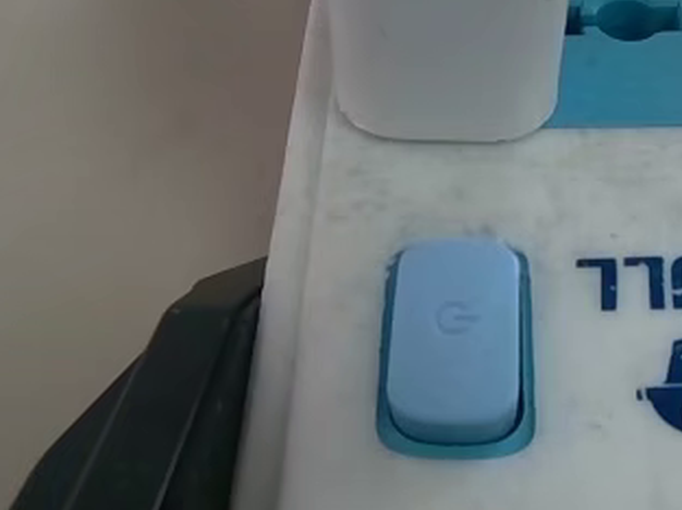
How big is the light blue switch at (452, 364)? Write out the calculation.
Physical size ≈ 1.9 cm
Endpoints: (452, 240), (452, 443)
Size in pixels = 443 − 240 = 203 px
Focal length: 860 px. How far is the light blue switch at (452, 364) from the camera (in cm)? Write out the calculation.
Depth = focal length × physical size ÷ size in pixels = 860 × 1.9 ÷ 203 = 8.0 cm
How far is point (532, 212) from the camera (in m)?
0.086
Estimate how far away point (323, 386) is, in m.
0.074
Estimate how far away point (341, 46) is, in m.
0.087
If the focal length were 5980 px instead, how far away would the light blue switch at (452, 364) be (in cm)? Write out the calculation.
Depth = focal length × physical size ÷ size in pixels = 5980 × 1.9 ÷ 203 = 56.0 cm
